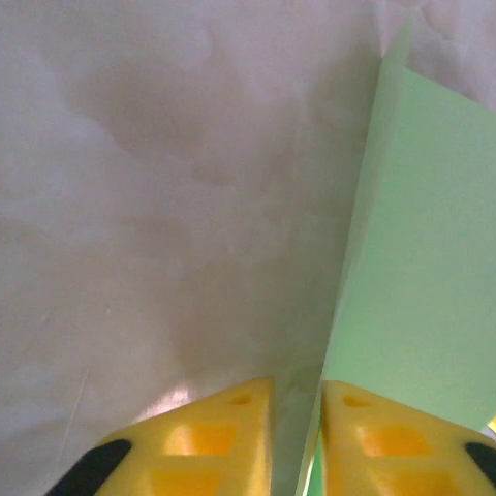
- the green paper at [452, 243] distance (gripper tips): 2.6 inches
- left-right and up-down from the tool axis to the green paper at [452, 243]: right: 1.8 inches; up: 0.8 inches
